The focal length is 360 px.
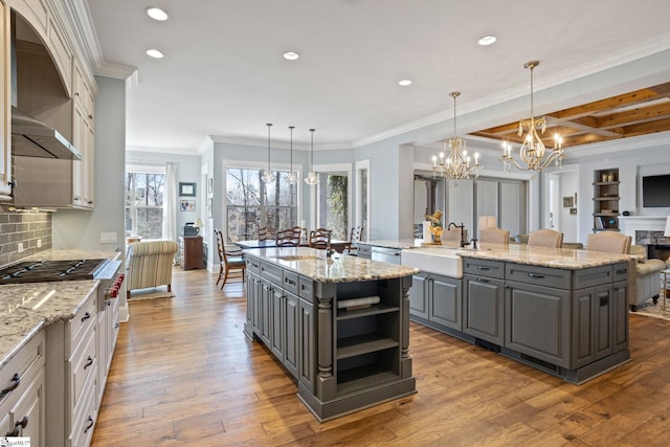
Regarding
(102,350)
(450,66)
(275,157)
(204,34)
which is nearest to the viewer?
(102,350)

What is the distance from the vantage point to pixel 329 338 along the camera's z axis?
7.48 ft

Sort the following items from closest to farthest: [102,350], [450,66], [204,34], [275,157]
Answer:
[102,350]
[204,34]
[450,66]
[275,157]

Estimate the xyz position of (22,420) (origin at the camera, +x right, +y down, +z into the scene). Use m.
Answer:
(-1.00, 0.63, 1.16)

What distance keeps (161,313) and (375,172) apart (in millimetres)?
4550

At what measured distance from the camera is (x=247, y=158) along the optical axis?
7.75 metres

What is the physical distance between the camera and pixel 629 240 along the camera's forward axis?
3.38 meters

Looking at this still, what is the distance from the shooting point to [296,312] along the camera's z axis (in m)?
2.49

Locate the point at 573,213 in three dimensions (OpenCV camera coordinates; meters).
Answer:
(6.19, -0.27, 9.41)

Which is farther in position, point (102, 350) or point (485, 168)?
point (485, 168)

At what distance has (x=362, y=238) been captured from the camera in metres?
7.68

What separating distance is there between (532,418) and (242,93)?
455 centimetres

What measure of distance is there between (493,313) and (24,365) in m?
3.19

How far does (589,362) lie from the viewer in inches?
111

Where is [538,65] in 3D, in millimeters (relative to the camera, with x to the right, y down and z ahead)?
(2093, -1625, 3721)

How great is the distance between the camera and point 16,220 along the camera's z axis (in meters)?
2.73

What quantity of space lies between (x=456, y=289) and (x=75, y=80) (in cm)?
383

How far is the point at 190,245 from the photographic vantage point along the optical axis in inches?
320

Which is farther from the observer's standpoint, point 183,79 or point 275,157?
point 275,157

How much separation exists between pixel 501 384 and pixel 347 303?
140cm

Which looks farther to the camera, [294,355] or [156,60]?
[156,60]

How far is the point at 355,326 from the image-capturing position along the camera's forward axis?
2660mm

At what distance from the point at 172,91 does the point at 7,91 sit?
10.8 ft
